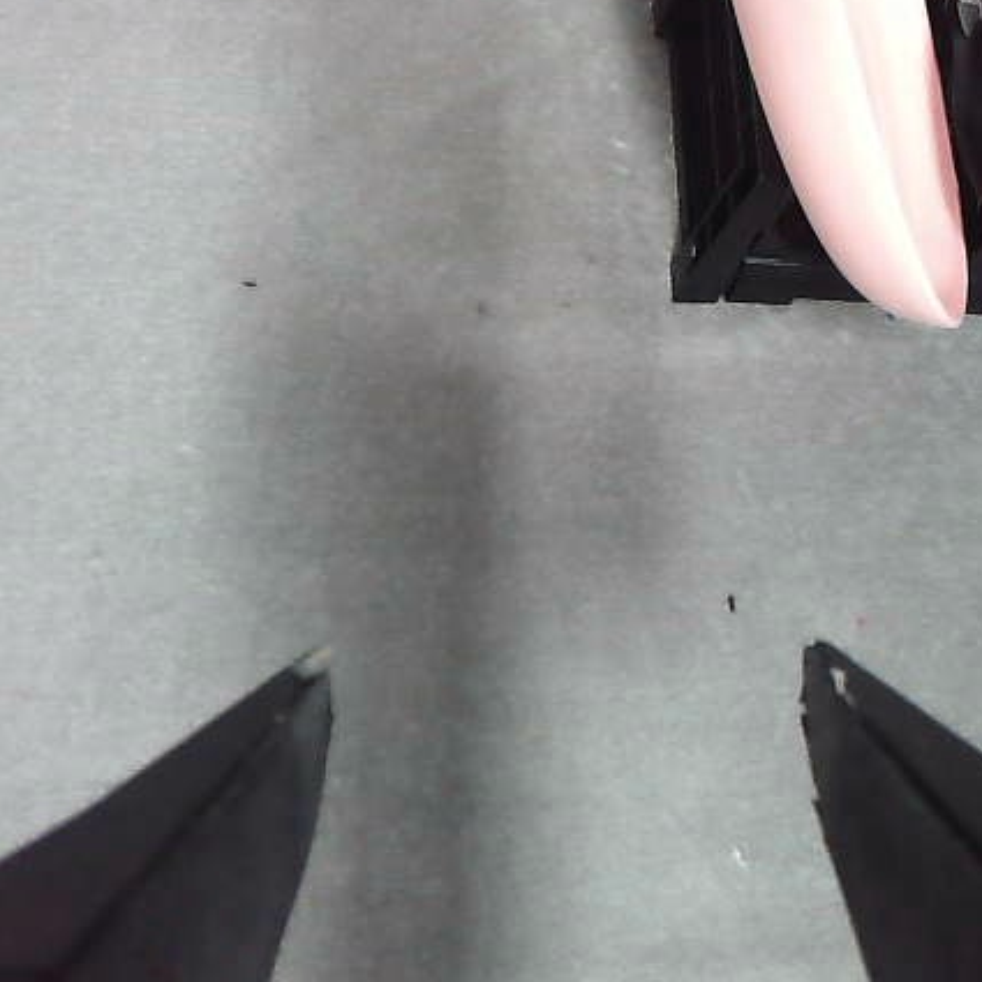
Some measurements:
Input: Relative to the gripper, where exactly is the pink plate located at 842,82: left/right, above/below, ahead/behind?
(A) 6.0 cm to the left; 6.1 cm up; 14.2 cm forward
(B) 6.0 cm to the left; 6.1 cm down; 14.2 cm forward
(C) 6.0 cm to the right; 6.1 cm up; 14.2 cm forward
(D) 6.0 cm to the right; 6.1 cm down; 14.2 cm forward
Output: (C)
